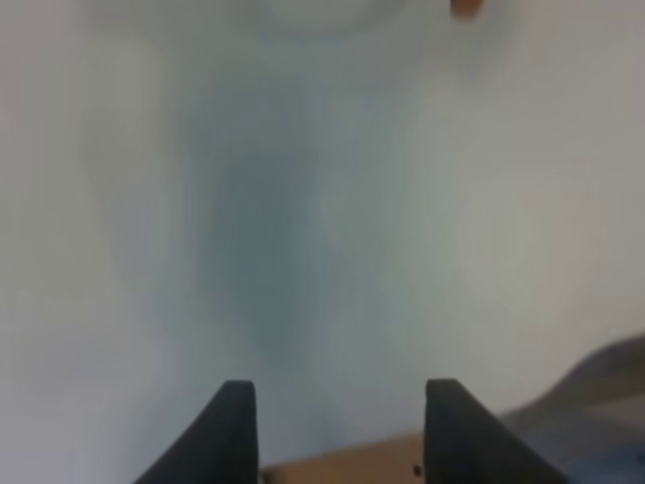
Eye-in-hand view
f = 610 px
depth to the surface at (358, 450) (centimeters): 35.0
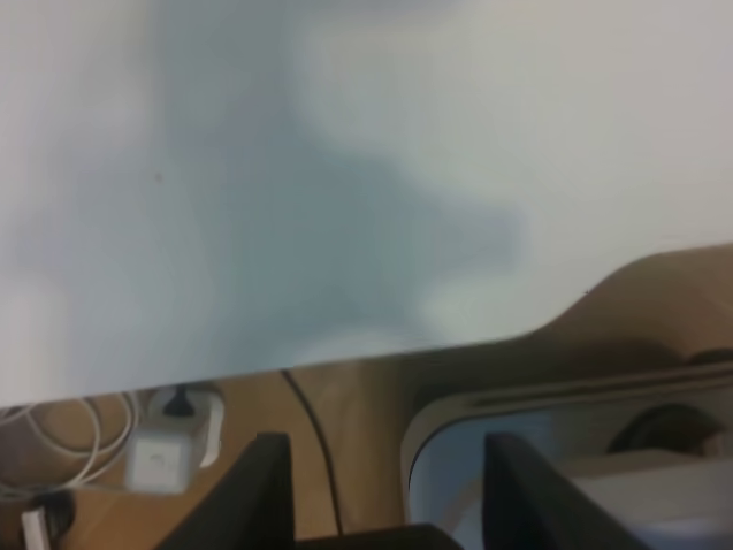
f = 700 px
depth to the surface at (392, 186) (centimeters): 28.7
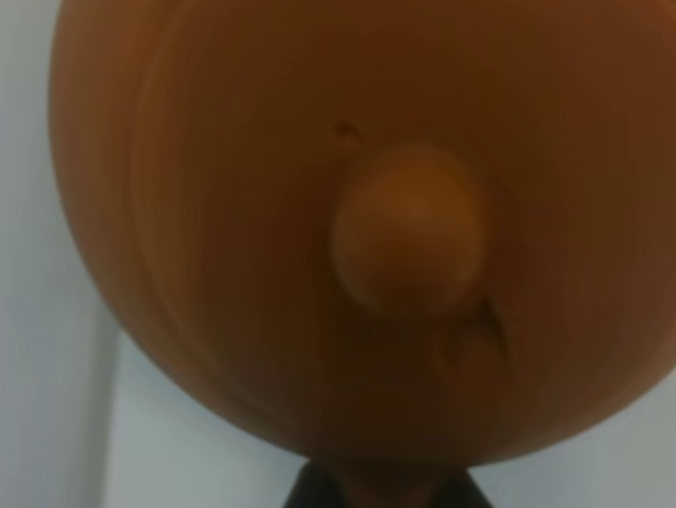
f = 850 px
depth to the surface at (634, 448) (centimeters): 20.6
